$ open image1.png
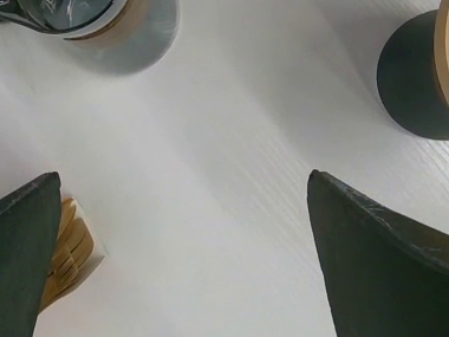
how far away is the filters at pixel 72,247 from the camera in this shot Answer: Estimated at 12.4 inches.
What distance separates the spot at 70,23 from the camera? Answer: Maybe 12.9 inches.
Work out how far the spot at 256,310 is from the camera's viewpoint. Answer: Maybe 13.9 inches.
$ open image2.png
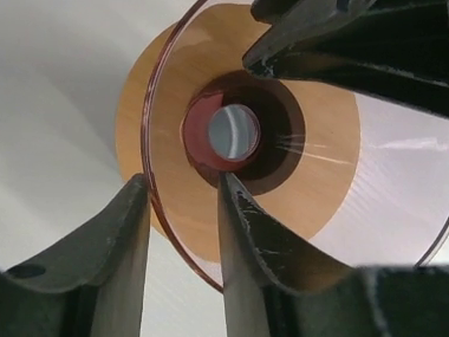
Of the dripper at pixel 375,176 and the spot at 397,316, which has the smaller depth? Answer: I'd say the spot at 397,316.
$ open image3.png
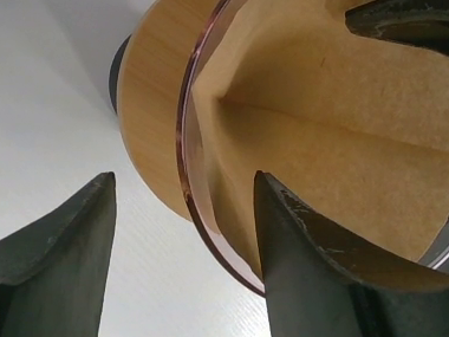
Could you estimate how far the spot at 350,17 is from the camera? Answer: Somewhere near 6.2 inches.
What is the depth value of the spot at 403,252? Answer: 6.3 inches from the camera.
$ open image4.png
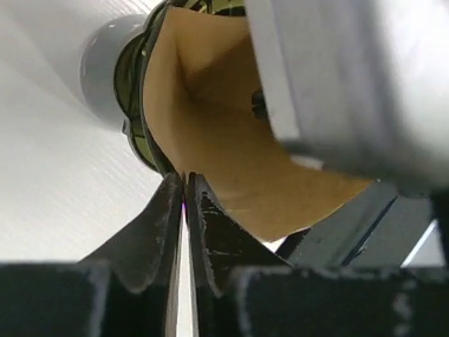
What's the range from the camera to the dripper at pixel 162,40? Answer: Roughly 5.8 inches from the viewpoint.
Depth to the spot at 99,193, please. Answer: 13.9 inches from the camera.
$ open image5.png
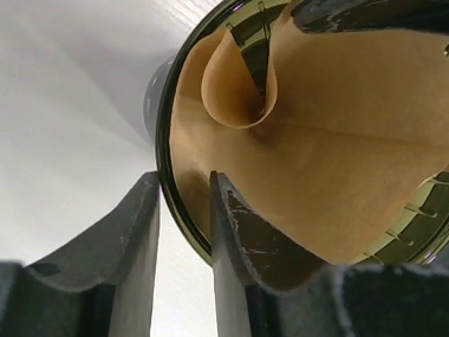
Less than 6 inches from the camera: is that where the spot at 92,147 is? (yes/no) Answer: no
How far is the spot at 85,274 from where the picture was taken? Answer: 2.8 inches from the camera.
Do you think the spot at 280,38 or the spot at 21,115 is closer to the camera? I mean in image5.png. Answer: The spot at 280,38, it seems.
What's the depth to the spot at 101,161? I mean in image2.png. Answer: About 13.1 inches.
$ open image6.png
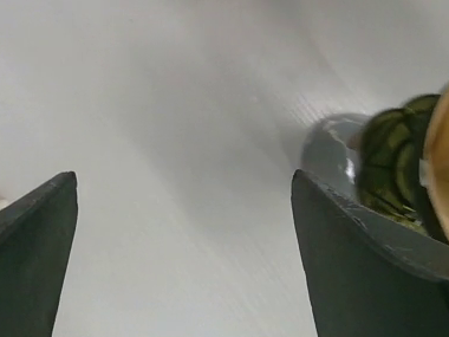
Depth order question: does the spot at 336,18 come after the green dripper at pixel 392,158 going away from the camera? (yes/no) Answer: yes
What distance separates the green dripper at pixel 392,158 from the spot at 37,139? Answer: Around 11.0 inches, point to point.
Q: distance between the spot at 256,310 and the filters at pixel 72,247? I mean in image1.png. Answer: Roughly 5.6 inches in a straight line.
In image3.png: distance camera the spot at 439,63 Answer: Depth: 6.4 inches.
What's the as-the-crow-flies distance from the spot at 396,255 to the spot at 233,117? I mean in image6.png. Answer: approx 12.7 inches
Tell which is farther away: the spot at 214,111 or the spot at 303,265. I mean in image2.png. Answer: The spot at 214,111 is more distant.
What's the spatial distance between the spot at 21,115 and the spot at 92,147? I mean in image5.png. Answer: roughly 2.1 inches
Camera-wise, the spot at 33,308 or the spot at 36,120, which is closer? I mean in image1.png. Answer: Pretty sure it's the spot at 33,308.
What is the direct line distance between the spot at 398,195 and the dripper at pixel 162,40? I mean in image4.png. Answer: Looks like 15.4 inches.
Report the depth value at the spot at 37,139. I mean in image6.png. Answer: Depth: 15.0 inches.
